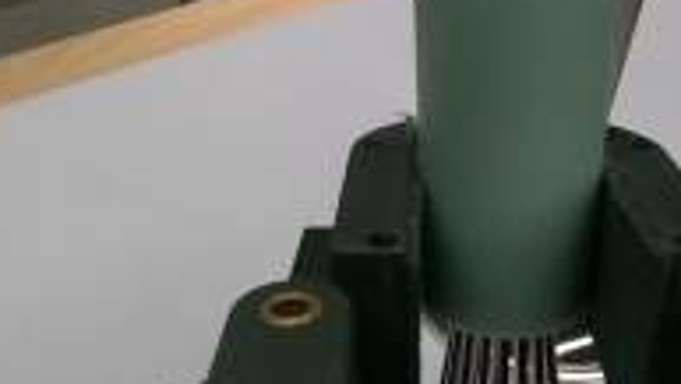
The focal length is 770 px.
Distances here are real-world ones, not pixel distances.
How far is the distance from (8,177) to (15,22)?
4.337 feet

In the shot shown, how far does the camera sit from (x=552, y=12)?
0.241 ft

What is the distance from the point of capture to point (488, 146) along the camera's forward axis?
0.080 m

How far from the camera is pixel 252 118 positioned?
44.7 cm

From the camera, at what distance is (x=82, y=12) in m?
1.624

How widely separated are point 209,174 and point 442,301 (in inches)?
12.99

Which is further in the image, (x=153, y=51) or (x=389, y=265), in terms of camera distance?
(x=153, y=51)

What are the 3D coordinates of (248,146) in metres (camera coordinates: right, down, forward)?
(-0.049, -0.026, 0.429)

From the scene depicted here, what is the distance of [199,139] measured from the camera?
43.3cm

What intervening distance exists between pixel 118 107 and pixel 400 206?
39.5cm

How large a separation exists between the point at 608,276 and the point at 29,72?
477 millimetres

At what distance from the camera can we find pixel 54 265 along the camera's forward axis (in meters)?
0.371

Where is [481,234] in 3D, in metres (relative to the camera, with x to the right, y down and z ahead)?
(0.016, 0.005, 0.087)

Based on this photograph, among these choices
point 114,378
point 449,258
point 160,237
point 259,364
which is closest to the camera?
point 259,364

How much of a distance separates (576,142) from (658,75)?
44.6 cm

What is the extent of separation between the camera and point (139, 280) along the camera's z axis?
36.4 centimetres

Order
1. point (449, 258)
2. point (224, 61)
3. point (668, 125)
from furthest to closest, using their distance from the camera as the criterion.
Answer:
point (224, 61), point (668, 125), point (449, 258)

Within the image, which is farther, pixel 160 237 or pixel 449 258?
pixel 160 237

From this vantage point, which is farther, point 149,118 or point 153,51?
point 153,51

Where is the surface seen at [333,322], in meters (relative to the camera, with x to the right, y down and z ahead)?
(0.000, 0.012, 0.070)

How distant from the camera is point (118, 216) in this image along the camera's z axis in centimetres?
39.2

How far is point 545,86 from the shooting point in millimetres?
77
